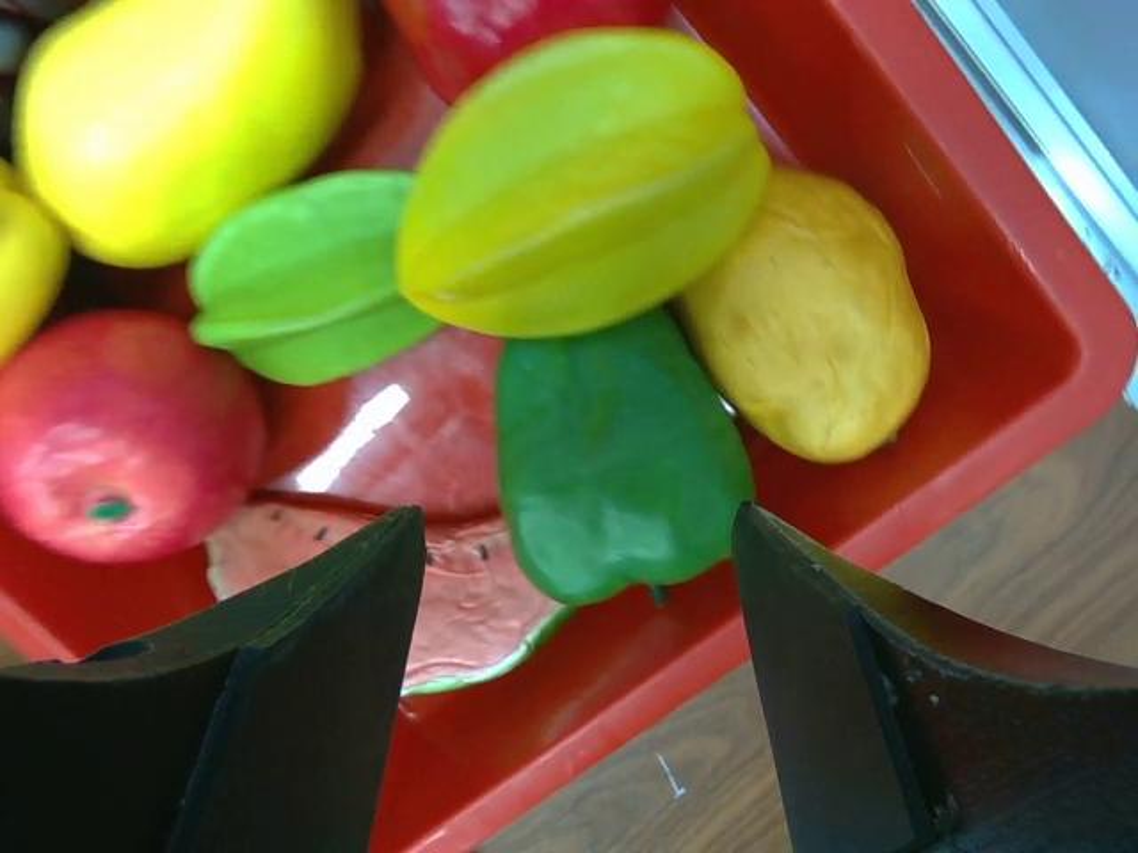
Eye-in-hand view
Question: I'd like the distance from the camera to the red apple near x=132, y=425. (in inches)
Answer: 7.6

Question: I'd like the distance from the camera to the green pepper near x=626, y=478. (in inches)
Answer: 7.3

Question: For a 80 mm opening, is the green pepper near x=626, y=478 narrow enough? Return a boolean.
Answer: True

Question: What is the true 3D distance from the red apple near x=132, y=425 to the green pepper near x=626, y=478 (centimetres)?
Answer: 13.8

